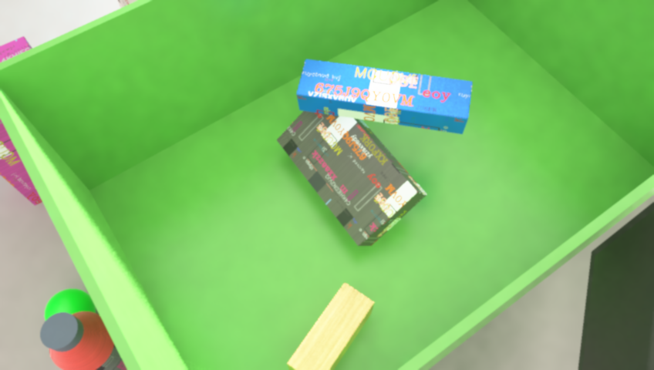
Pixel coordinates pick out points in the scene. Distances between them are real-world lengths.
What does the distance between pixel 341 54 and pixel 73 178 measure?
379 mm

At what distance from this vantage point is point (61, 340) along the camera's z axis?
0.437m

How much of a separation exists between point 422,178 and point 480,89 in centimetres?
16.2

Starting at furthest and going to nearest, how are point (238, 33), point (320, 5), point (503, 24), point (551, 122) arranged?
point (503, 24), point (551, 122), point (320, 5), point (238, 33)

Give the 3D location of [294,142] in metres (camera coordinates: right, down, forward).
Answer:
(-0.038, -0.050, 0.635)

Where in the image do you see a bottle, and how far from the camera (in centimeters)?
[80, 342], 45.2 centimeters

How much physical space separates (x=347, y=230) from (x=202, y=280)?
170 millimetres

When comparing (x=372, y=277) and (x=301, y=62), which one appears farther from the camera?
(x=301, y=62)

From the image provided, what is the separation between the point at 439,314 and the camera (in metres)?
0.580

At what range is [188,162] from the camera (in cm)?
66.7

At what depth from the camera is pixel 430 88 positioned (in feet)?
1.881

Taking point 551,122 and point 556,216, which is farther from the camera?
point 551,122

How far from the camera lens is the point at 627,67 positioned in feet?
2.042

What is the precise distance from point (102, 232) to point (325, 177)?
0.792 feet

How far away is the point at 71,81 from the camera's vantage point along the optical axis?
1.676ft

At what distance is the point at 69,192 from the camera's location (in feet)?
1.613

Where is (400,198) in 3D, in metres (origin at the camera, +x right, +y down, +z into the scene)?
(0.078, 0.014, 0.568)

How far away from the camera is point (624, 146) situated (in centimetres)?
67.9
